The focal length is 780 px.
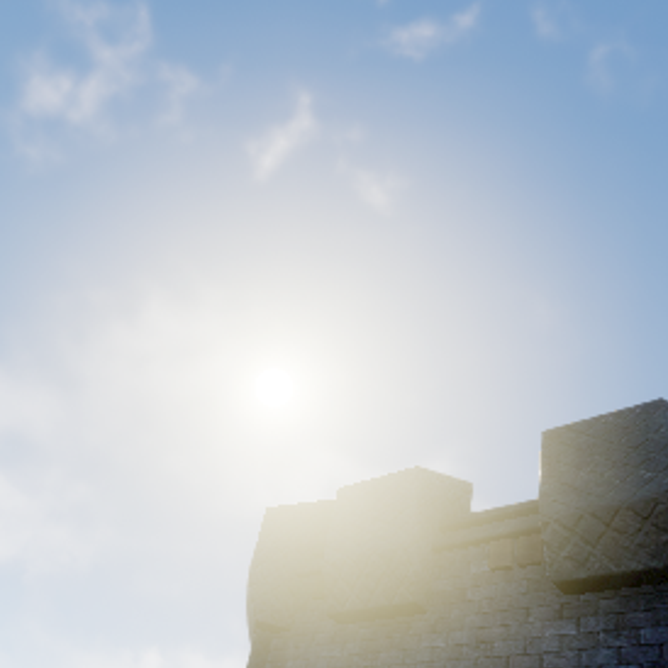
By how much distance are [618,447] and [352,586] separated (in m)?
3.54

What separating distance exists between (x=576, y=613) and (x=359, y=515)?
9.88 feet

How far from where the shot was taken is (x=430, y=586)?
951cm

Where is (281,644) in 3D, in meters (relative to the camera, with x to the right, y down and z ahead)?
(-0.78, 4.28, 10.40)

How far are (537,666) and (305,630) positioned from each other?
3.34 meters

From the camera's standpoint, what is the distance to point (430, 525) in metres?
9.98

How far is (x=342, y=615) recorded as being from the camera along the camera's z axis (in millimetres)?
9788

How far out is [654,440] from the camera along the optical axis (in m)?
8.39

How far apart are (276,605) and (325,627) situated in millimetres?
872

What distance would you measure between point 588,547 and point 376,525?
272cm

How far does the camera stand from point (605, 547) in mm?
8086

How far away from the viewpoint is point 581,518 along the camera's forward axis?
27.3 ft

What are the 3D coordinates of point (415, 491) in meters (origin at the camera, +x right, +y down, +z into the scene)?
(0.93, 2.05, 10.04)

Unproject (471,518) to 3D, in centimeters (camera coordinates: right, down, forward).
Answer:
(159, 233, 989)

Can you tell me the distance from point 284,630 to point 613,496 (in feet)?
15.7

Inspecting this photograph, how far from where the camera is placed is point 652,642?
24.9ft

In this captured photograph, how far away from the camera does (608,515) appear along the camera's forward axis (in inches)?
322

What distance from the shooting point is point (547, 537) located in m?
8.47
